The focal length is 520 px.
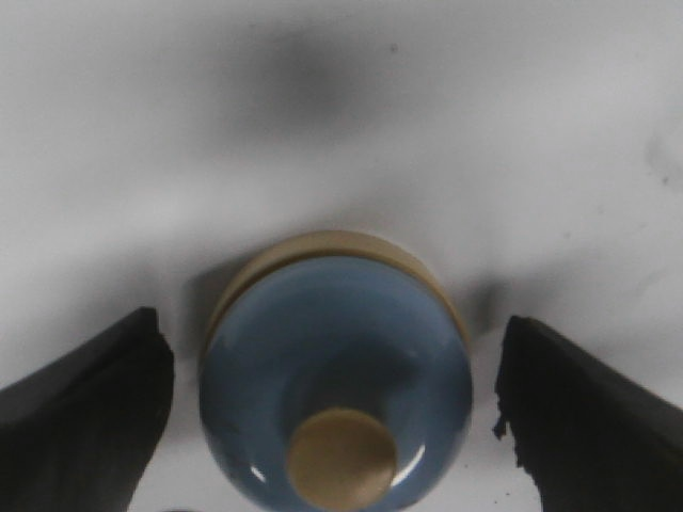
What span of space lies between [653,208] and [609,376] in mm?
50

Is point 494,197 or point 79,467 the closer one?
point 79,467

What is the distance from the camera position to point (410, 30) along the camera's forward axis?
0.110 meters

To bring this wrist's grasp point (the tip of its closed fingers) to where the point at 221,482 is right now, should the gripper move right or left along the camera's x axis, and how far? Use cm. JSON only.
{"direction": "left", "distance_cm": 2.9}

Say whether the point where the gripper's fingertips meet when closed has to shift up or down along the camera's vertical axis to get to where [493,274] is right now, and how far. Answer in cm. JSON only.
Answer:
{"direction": "up", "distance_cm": 2.4}

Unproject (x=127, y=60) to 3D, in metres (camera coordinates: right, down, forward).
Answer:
(-0.043, -0.035, 0.107)

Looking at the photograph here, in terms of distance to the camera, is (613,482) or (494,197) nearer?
(613,482)

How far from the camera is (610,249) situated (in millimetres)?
122

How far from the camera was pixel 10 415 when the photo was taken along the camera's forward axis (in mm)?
72

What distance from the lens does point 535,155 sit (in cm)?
11.7

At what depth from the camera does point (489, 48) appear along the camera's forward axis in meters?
0.112

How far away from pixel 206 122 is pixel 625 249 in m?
0.098

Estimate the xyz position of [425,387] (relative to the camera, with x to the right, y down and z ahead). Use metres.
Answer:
(0.015, 0.028, 0.097)

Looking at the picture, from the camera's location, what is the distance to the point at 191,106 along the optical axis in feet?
0.359

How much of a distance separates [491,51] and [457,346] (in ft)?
0.203

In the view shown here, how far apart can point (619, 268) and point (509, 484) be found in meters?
0.060

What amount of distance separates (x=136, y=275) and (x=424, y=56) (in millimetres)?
78

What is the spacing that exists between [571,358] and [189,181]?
0.271 ft

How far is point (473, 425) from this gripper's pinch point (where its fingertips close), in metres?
0.038

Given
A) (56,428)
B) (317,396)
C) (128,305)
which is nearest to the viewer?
(56,428)

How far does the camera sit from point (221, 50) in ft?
0.354

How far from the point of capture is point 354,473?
87mm

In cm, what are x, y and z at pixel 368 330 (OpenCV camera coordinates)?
(0.5, 1.7, 9.6)

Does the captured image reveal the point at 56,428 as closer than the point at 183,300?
Yes

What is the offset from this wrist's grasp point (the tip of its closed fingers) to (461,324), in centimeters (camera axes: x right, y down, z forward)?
(2.8, -1.2, 0.6)

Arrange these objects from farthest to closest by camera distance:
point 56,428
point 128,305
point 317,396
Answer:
1. point 128,305
2. point 317,396
3. point 56,428

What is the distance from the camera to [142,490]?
0.095 meters
